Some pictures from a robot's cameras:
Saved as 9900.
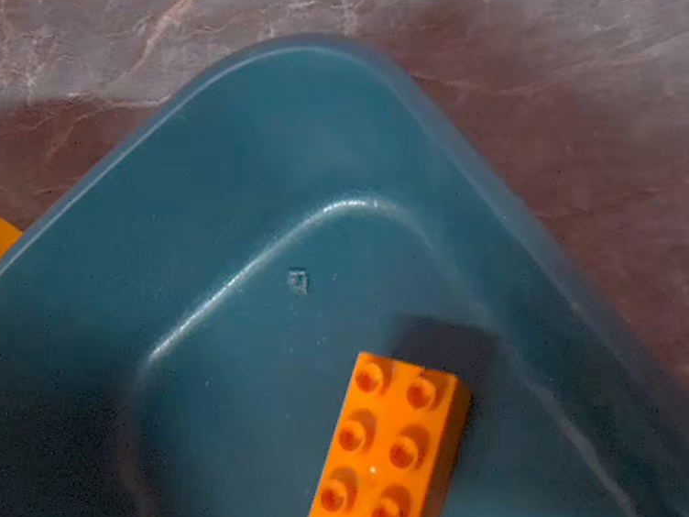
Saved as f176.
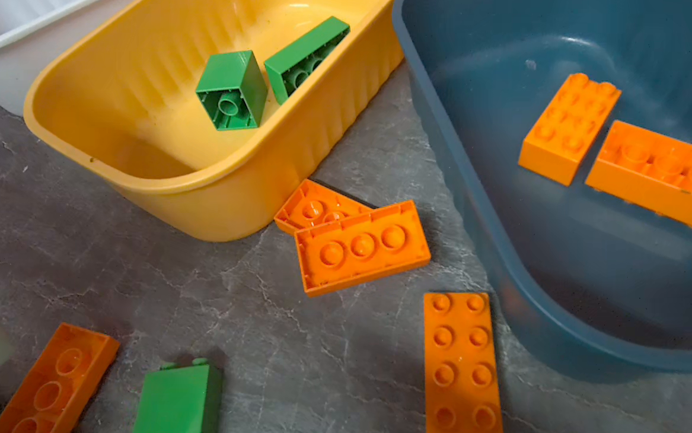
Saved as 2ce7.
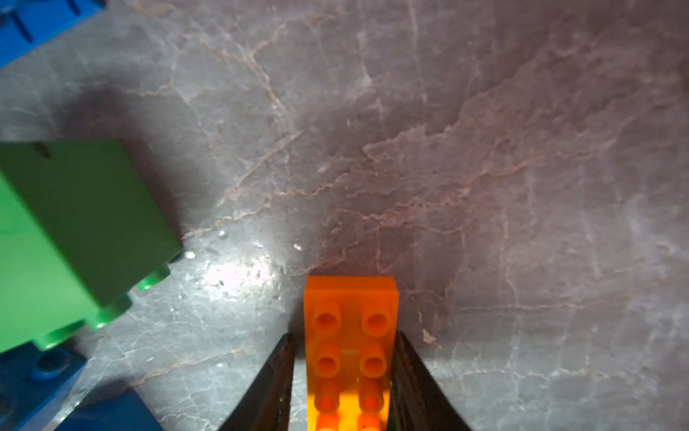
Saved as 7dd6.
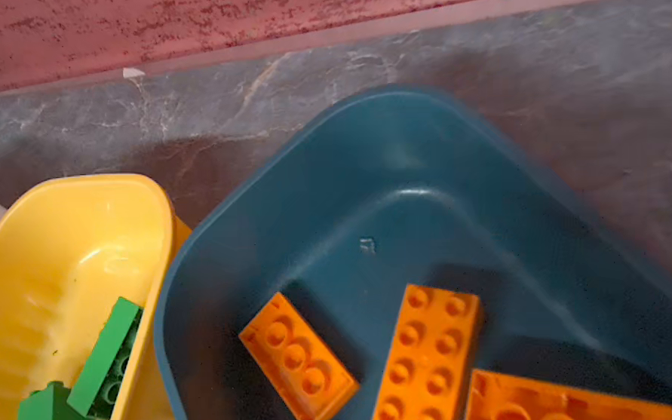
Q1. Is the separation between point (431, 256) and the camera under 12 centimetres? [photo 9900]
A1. No

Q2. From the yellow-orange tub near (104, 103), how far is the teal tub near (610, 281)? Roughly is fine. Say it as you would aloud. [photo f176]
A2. Thirty-three centimetres

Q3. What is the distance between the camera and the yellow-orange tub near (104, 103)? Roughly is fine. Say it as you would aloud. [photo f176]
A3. Twenty-nine centimetres

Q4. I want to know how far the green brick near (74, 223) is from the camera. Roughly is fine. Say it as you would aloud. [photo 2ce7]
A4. Six centimetres

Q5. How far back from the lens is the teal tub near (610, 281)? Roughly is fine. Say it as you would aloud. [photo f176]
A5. Nineteen centimetres

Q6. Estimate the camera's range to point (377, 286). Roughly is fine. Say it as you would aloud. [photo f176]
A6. Twenty-one centimetres

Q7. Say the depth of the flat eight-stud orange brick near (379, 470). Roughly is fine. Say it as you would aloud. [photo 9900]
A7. Sixteen centimetres

